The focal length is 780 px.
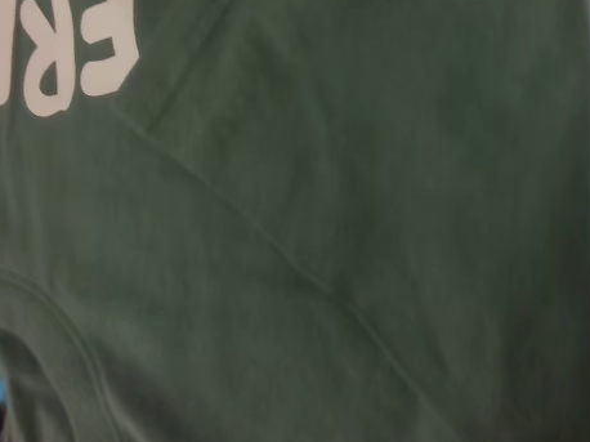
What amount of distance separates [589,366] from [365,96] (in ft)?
0.318

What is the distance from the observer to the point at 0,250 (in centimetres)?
33.0

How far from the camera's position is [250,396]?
0.832 ft

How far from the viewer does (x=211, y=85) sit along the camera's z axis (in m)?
0.265

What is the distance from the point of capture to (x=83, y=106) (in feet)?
1.001

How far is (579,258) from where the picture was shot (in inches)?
7.60

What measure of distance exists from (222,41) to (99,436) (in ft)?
0.491

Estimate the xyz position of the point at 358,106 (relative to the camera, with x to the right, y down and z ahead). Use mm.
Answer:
(19, -34, 230)

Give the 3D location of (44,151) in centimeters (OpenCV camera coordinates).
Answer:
(-9.9, -2.8, 31.8)

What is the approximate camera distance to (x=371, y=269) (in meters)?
0.228

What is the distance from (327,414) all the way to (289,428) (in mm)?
16

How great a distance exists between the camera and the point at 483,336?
0.207 m

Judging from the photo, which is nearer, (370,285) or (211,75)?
(370,285)

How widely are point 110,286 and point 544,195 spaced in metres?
0.165

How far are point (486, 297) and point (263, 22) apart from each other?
11.4 centimetres

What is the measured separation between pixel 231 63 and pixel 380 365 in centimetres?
11.0

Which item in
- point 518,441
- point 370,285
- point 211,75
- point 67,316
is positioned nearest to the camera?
point 518,441

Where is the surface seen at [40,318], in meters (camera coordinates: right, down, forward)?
(-0.099, 0.038, 0.315)

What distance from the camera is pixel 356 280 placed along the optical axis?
231 millimetres

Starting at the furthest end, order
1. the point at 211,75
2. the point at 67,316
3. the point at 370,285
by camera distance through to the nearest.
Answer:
the point at 67,316
the point at 211,75
the point at 370,285

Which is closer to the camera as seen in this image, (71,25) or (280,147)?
(280,147)

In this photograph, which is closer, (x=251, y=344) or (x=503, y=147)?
(x=503, y=147)

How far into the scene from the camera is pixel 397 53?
222 millimetres
